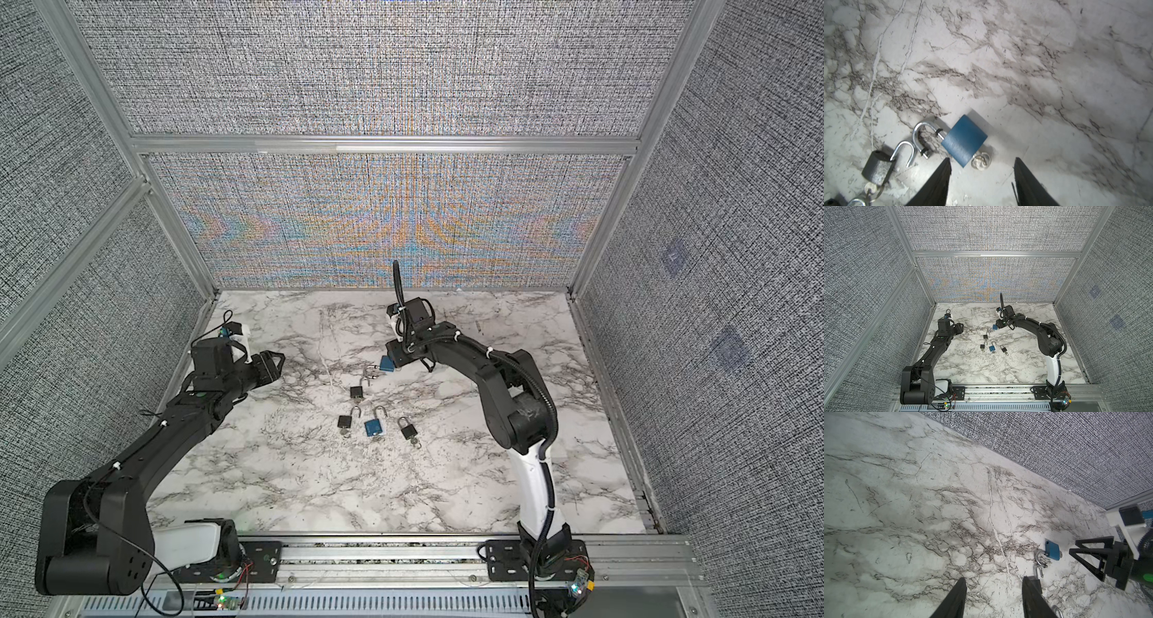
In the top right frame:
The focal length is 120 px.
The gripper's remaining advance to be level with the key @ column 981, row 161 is 3 centimeters.
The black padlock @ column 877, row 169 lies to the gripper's left.
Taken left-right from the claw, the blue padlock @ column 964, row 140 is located 2 centimeters to the left.
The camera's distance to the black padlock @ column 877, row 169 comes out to 14 centimeters.
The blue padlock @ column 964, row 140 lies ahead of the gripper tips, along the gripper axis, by 4 centimeters.
